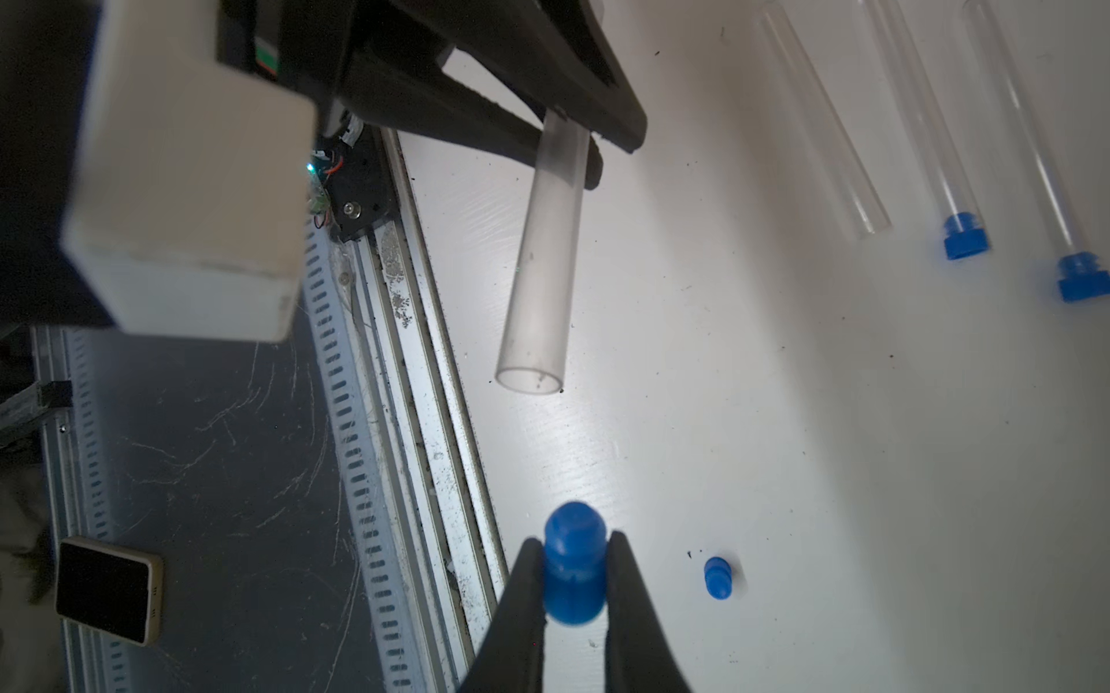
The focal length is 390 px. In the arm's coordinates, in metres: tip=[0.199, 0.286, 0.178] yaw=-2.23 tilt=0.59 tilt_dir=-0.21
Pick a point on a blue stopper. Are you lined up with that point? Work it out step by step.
Blue stopper: at (576, 544)
Spot straight below the gripper: (566, 561)
Offset right in the image: about 0.005 m
Offset up in the image: about 0.008 m
Image right, in the arm's axes = (cos(yaw), sin(yaw)) = (cos(-2.23), sin(-2.23)) = (-0.612, -0.790)
Image up, in the arm's axes = (-sin(yaw), cos(yaw)) = (0.790, -0.612)
Move = offset right * image right + offset up * image up = 0.005 * (-0.612, -0.790) + 0.008 * (0.790, -0.612) = (0.003, -0.009) m
Target = tip + move = (0.199, 0.286) + (0.003, -0.009) = (0.202, 0.277) m
Length of the move = sqrt(0.003^2 + (-0.009)^2) = 0.009 m
Lined up (within 0.02 m)? 0.009 < 0.02, so yes
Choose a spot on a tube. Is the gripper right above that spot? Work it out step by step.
Tube: at (965, 234)
Spot straight below the gripper: (566, 561)
Offset right in the image: about 0.172 m
Offset up in the image: about 0.111 m
Image right, in the arm's axes = (cos(yaw), sin(yaw)) = (cos(-2.23), sin(-2.23)) = (-0.612, -0.790)
Image up, in the arm's axes = (-sin(yaw), cos(yaw)) = (0.790, -0.612)
Move = offset right * image right + offset up * image up = 0.172 * (-0.612, -0.790) + 0.111 * (0.790, -0.612) = (-0.018, -0.204) m
Target = tip + move = (0.199, 0.286) + (-0.018, -0.204) = (0.181, 0.082) m
Length of the move = sqrt((-0.018)^2 + (-0.204)^2) = 0.205 m
Lined up (within 0.02 m)? 0.205 >= 0.02, so no
